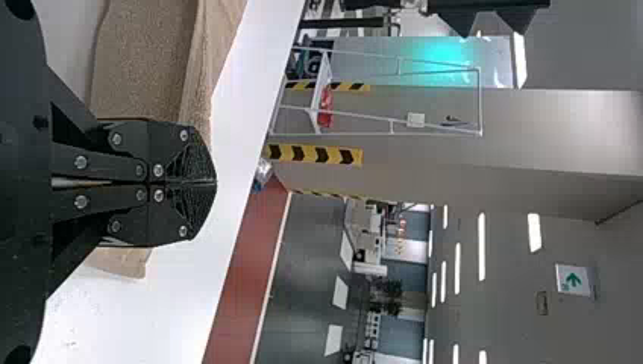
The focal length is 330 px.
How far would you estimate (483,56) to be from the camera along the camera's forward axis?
262.4 cm

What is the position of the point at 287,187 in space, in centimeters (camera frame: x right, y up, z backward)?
(-37.6, -6.4, -318.0)

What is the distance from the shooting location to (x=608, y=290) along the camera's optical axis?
247.9 centimetres

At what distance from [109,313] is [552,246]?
4051mm

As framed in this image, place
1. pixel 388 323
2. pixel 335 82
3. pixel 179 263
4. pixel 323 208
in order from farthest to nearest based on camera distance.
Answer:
1. pixel 388 323
2. pixel 323 208
3. pixel 335 82
4. pixel 179 263

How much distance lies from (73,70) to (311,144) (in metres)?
2.240

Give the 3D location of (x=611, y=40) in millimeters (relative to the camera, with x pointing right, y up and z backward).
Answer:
(2505, 1233, -2870)

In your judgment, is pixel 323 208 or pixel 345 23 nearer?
pixel 345 23

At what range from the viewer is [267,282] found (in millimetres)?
3097

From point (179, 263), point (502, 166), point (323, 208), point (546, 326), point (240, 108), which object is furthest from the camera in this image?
point (323, 208)

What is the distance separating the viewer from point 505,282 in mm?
4773

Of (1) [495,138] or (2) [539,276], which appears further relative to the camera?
(2) [539,276]

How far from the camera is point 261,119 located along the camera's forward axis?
69.8cm

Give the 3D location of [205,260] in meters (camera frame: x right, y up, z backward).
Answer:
(-0.200, -0.132, -0.543)

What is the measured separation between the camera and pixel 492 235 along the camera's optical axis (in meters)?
5.686

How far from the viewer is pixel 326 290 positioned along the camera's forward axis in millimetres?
5792

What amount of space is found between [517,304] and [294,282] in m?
2.918

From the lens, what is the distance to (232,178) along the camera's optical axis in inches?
23.84

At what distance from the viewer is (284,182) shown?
10.052ft

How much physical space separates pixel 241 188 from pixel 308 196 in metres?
3.570

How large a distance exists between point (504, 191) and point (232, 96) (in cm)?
244.5

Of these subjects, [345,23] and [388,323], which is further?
[388,323]

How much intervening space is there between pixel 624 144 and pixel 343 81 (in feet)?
6.494
